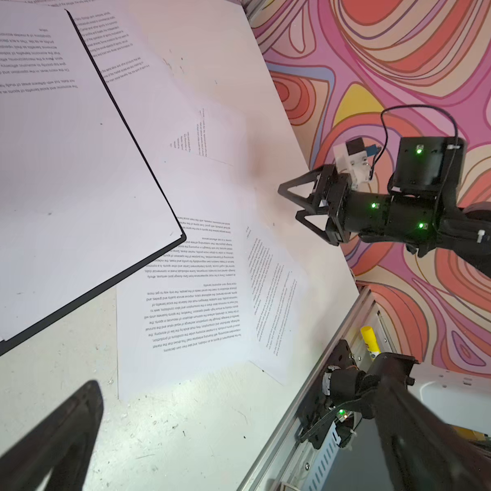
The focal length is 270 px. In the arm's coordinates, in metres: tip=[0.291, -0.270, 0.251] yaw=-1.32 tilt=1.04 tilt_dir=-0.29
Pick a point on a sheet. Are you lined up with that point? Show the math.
Sheet: at (41, 203)
Going straight down, the gripper lands at: (68, 370)
Offset right in the image ~ -0.053 m
Offset up in the image ~ 0.146 m
Image right, in the arm's axes = (cos(yaw), sin(yaw)) = (cos(-1.32), sin(-1.32)) = (0.248, -0.969)
Image up, in the arm's axes = (-sin(yaw), cos(yaw)) = (0.969, 0.248)
Move = offset right * image right + offset up * image up = -0.053 * (0.248, -0.969) + 0.146 * (0.969, 0.248) = (0.128, 0.088) m
New position = tip + move = (0.291, -0.270) + (0.128, 0.088) = (0.419, -0.182) m
Length of the move = sqrt(0.128**2 + 0.088**2) = 0.155 m
Lined up (within 0.02 m)? 0.155 >= 0.02, so no
